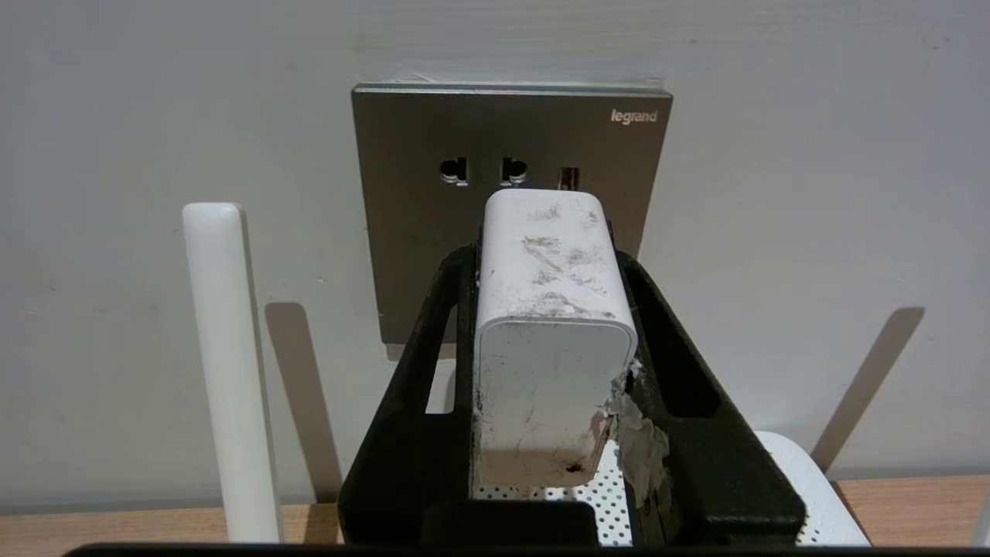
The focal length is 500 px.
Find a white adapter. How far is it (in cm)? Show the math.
Location: (554, 333)
Opposite edges: (475, 335), (636, 342)
Size in pixels = sqrt((636 - 475)**2 + (342 - 335)**2) = 161 px
Physical size ~ 3.0 cm
Depth = focal length * physical size / size in pixels = 500 * 3.0 / 161 = 9.3 cm
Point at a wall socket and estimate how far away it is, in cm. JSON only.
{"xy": [459, 141], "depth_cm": 13.7}
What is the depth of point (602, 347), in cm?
9.4
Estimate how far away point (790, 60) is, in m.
0.141
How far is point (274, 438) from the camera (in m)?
0.205
